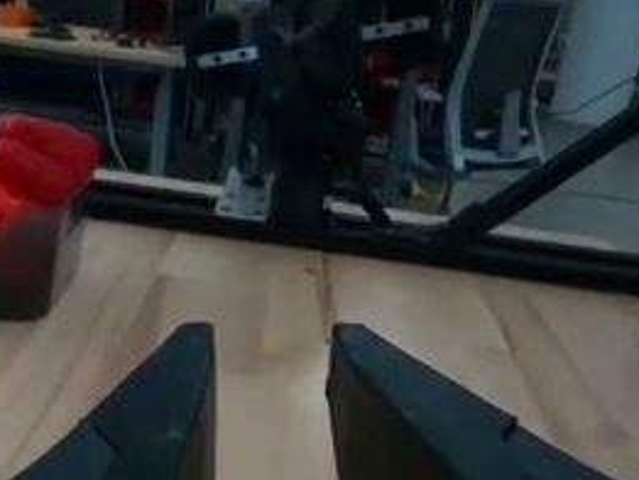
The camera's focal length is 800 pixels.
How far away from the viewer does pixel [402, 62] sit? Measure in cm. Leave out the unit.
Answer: 58.0
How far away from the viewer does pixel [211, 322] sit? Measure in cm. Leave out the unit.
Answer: 57.7
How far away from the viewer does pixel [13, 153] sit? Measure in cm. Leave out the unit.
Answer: 53.9
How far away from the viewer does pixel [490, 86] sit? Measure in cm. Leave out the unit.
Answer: 299.5
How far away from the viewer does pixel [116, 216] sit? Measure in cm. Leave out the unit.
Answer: 75.4
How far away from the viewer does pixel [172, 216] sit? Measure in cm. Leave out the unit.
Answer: 75.6
